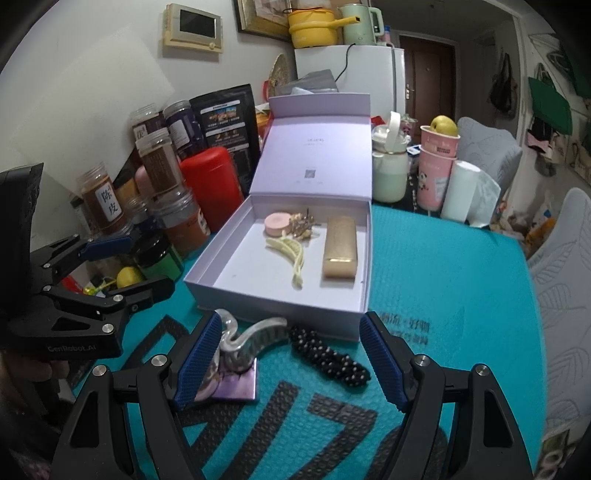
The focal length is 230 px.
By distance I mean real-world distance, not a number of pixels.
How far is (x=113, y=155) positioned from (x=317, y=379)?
18.54 inches

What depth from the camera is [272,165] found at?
1.377 ft

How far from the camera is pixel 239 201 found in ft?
1.385

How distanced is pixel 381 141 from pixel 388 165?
0.050 meters

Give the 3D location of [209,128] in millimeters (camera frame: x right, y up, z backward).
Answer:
(-171, 259, -404)

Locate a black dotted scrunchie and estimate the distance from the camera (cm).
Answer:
(329,356), 20.7 cm

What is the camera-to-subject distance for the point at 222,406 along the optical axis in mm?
194

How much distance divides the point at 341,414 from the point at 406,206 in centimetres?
42.3

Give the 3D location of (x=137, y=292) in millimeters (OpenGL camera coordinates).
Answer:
(-101, -27, -124)

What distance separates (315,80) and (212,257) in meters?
0.573

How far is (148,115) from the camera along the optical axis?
0.300m

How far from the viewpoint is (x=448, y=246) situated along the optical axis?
1.060ft

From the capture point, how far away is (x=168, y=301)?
311 mm

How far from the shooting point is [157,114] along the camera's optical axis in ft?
1.041

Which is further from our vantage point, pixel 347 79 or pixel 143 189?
pixel 347 79

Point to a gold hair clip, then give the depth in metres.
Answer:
(301, 224), 0.363 metres

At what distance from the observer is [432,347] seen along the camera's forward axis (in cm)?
21.2

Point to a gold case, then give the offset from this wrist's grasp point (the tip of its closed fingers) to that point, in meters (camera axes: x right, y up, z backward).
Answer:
(340, 251), offset (0.064, 0.037, -0.165)

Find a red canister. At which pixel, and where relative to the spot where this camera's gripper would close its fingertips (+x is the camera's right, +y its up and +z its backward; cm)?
[212,185], offset (-13.8, 15.4, -24.2)

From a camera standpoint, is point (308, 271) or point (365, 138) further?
point (365, 138)

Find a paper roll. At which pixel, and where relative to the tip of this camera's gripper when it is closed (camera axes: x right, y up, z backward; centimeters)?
[460, 192], offset (32.9, 15.3, -21.3)

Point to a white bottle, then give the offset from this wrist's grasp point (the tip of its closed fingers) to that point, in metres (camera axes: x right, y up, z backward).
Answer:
(388, 174), offset (0.191, 0.191, -0.272)

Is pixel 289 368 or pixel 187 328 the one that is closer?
pixel 289 368
